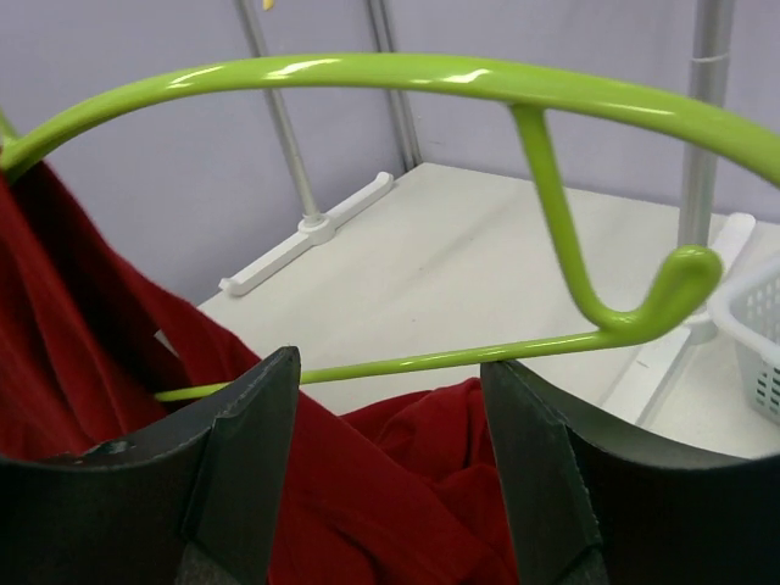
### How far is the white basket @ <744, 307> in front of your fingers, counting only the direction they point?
0.15 m

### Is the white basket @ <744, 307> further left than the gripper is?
no

